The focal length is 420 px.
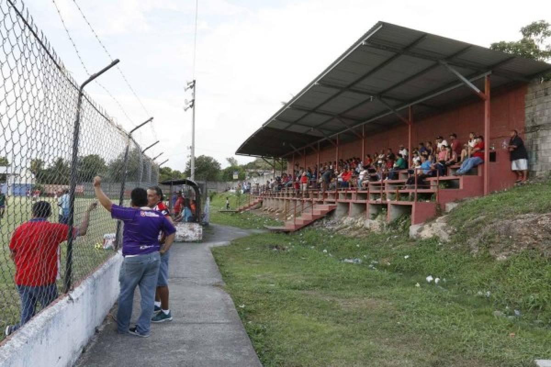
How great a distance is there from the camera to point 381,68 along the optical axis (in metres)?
11.8

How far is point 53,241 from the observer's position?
3639 mm

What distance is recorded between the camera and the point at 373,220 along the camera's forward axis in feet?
42.1

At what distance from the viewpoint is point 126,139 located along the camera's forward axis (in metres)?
6.21

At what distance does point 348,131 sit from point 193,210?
908 cm

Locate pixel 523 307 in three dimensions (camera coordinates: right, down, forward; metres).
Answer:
(3.36, 1.68, 5.71)

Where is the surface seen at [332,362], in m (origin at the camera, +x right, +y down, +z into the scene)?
(0.53, 1.68, 3.94)

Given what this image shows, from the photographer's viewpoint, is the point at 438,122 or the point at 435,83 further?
the point at 438,122

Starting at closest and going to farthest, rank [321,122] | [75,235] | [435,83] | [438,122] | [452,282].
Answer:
[75,235]
[452,282]
[435,83]
[438,122]
[321,122]

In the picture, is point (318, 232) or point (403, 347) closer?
point (403, 347)

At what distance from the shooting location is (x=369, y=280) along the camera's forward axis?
753cm

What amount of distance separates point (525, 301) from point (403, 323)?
78.4 inches

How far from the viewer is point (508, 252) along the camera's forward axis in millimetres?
7051

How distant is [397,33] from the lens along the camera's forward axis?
9.66 metres

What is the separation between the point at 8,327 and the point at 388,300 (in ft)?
15.8

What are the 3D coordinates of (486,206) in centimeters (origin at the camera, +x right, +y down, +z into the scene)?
(442, 49, 883)

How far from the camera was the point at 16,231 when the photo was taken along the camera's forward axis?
343 cm

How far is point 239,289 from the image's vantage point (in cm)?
675

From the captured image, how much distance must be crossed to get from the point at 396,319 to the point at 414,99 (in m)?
10.6

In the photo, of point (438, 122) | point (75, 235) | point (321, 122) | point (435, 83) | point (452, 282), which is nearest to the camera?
point (75, 235)

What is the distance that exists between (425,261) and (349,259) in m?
2.19

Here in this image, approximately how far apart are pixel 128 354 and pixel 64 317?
0.80 metres

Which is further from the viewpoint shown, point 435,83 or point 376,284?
point 435,83
